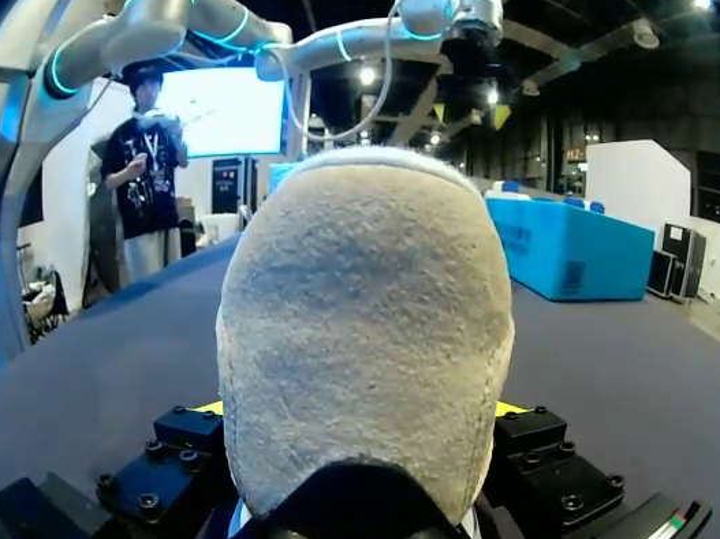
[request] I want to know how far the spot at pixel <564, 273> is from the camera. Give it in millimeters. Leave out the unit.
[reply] 338
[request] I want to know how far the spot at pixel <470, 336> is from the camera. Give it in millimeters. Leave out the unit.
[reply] 56
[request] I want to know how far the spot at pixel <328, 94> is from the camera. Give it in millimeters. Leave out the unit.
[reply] 5551
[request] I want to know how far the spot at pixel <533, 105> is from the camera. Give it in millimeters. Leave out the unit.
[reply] 5107
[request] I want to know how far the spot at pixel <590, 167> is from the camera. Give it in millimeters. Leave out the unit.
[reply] 4129
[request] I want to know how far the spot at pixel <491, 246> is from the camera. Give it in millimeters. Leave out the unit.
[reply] 61
